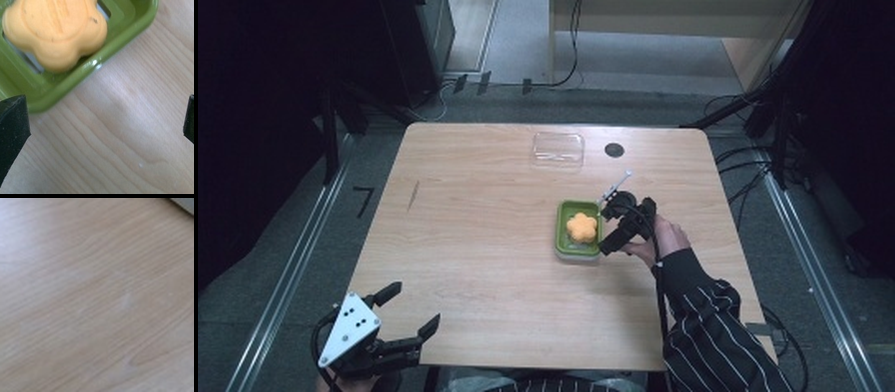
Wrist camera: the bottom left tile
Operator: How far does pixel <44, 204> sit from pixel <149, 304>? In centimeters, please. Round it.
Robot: 17
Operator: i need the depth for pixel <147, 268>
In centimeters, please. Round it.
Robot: 33
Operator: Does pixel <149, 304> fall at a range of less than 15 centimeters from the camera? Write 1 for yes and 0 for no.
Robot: 0
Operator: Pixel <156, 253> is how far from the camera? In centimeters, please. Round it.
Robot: 35
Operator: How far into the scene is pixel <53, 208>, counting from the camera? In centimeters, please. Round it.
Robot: 40
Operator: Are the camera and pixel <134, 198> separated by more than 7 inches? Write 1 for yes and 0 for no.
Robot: 1
